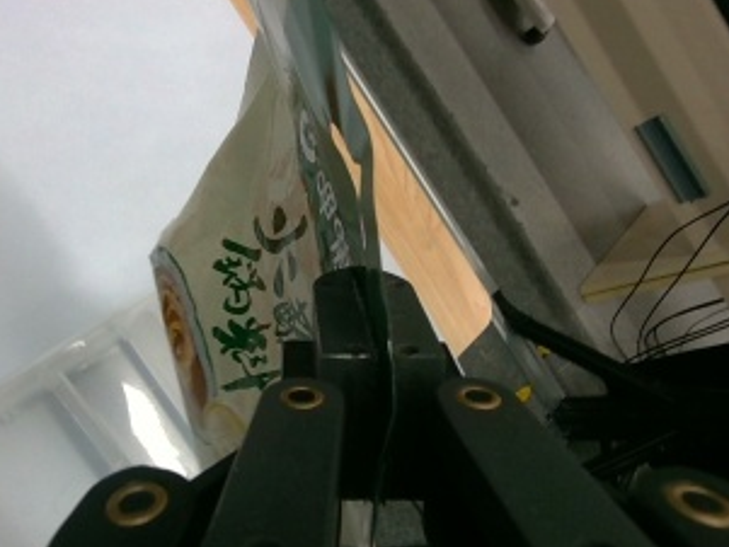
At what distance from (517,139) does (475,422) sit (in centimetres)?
163.9

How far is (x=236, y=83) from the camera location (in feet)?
1.299

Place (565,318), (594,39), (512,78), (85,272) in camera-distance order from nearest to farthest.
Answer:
1. (85,272)
2. (594,39)
3. (565,318)
4. (512,78)

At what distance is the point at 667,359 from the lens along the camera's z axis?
118.4 centimetres

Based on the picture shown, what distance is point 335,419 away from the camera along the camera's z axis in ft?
0.216

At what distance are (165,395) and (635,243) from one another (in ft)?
5.313

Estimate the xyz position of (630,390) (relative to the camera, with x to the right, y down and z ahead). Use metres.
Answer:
(0.571, 0.254, 1.192)

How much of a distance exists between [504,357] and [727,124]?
680mm

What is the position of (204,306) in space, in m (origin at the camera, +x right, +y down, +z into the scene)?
(-0.053, 0.011, 0.171)

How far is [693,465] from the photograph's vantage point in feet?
3.636

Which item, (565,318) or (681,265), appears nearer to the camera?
(681,265)

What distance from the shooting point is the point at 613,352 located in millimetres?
1579

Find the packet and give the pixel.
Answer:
[253, 289]

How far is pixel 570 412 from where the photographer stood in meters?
1.364

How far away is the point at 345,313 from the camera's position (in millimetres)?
91

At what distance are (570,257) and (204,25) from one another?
1.397 meters

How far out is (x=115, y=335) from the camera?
0.995 feet

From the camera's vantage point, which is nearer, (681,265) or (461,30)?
(681,265)
